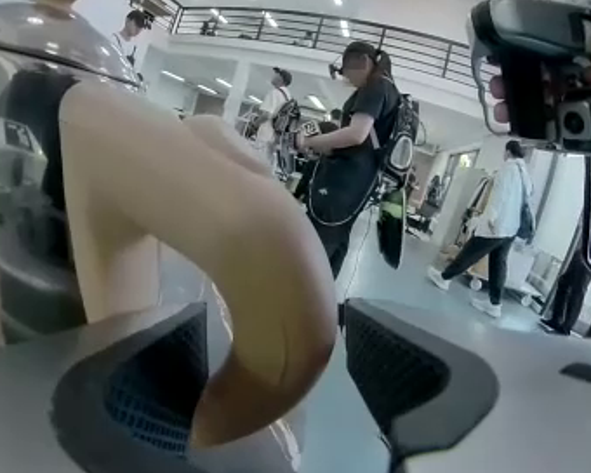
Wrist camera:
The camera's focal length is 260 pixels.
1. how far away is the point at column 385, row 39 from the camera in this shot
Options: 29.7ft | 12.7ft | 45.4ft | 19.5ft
12.7ft
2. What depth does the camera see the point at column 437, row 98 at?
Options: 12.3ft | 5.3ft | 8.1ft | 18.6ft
12.3ft
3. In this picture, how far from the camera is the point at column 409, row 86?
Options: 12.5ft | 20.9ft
12.5ft
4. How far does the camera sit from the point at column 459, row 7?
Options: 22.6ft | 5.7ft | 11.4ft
11.4ft
